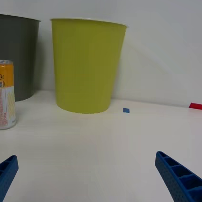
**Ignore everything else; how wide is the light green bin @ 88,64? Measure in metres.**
0.171 m

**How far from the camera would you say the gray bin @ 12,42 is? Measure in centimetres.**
47.3 cm

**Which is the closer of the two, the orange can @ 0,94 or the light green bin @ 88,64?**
the orange can

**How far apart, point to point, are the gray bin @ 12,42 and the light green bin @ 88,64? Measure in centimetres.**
20.4 cm

